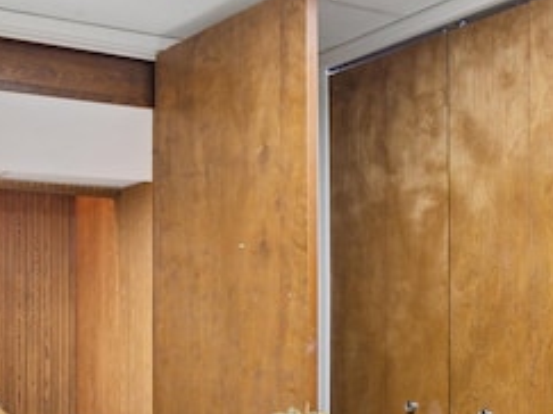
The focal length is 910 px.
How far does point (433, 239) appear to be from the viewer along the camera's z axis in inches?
110

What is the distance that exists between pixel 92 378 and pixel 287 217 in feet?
17.0

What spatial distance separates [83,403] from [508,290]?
5.47 metres

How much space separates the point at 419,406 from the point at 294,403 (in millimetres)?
587

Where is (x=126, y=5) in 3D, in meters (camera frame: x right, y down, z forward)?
(-0.45, -0.59, 2.75)

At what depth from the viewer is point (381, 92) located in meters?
3.06

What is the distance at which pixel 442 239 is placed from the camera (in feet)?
9.04

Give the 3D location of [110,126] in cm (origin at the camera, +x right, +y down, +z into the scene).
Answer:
(-83, -40, 457)

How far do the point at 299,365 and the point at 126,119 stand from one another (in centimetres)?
237

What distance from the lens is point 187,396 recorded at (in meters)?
2.81

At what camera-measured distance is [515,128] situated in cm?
255

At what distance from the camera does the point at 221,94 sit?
276 centimetres

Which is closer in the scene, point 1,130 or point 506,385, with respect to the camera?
point 506,385

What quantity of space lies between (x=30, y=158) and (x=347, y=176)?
283 centimetres

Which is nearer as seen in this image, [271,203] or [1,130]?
[271,203]

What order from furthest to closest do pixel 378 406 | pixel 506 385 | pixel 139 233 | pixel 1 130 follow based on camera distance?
pixel 139 233 > pixel 1 130 > pixel 378 406 > pixel 506 385

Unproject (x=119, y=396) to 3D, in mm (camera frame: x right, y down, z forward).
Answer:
(-1177, 1424, 6659)

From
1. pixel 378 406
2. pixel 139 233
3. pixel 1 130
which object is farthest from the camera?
pixel 139 233

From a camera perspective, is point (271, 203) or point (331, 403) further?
point (331, 403)

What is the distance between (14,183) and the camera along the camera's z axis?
6455 mm

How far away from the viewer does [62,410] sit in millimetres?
7352

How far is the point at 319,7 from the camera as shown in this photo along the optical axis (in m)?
2.88

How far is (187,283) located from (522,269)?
1017 millimetres
